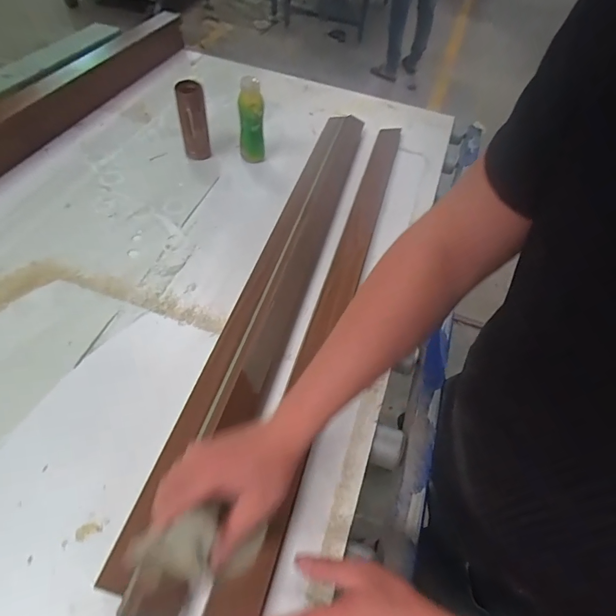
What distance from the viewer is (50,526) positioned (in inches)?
18.32

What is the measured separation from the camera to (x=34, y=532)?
0.46m

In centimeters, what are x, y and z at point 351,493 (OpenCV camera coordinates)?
(5.7, 24.5, 51.2)

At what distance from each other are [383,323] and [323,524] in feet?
0.96

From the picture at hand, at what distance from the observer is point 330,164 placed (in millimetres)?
893

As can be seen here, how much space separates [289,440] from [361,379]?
8.9 cm

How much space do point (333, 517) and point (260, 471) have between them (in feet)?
0.65

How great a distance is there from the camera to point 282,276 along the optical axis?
689 millimetres

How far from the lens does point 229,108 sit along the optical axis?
3.890 ft

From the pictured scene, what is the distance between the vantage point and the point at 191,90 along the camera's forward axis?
0.83 metres

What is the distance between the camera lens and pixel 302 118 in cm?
109.2

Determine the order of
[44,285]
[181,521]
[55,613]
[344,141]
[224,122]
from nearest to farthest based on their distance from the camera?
1. [181,521]
2. [55,613]
3. [44,285]
4. [344,141]
5. [224,122]

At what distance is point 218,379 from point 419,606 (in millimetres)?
349

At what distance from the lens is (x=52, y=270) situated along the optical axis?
2.233ft

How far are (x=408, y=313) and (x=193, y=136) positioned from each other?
2.435 ft

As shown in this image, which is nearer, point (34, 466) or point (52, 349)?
point (34, 466)

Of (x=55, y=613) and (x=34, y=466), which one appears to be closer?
(x=55, y=613)

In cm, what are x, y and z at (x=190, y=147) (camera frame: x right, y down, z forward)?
(-27.4, -37.5, 90.6)

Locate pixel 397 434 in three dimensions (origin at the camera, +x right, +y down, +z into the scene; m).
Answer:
(0.134, 0.190, 0.582)

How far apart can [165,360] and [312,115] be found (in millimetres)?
812

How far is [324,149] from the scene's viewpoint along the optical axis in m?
0.92

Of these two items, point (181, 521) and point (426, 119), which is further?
point (426, 119)

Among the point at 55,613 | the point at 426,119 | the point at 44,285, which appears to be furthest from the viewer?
the point at 426,119
